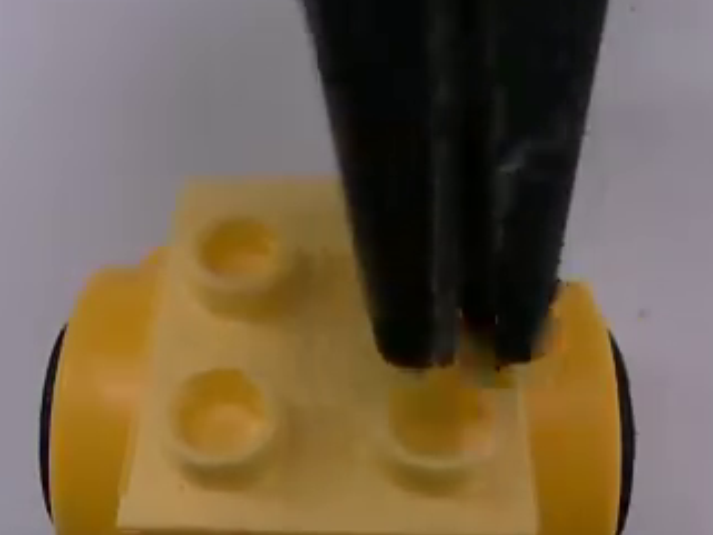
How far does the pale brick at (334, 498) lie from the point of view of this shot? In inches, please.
2.7 in from the camera.
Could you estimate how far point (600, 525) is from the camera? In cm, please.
Somewhere near 8.5 cm.
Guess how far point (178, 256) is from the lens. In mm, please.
I'd estimate 81 mm.
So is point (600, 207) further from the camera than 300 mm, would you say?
no
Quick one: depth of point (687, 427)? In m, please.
That's 0.119 m.
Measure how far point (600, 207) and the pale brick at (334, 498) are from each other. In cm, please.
Roughly 9.0 cm.
